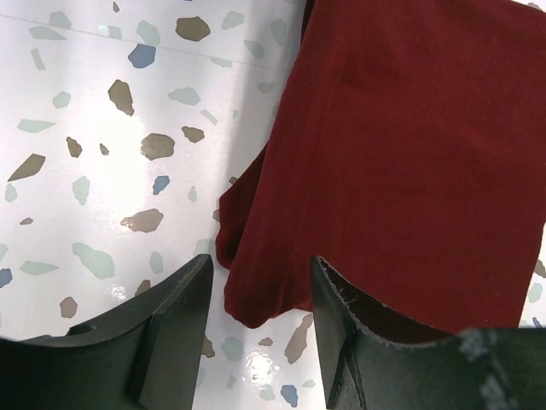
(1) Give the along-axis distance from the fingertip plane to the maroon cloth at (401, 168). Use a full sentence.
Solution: The gripper's remaining advance to be level with the maroon cloth at (401, 168) is 6.9 cm.
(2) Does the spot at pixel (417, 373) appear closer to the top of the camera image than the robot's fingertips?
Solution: No.
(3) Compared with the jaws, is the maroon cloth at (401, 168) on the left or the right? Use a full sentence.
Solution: Relative to my fingers, the maroon cloth at (401, 168) is on my right.
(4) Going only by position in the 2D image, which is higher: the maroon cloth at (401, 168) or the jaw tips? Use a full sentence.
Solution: The maroon cloth at (401, 168) is higher in the 2D image.
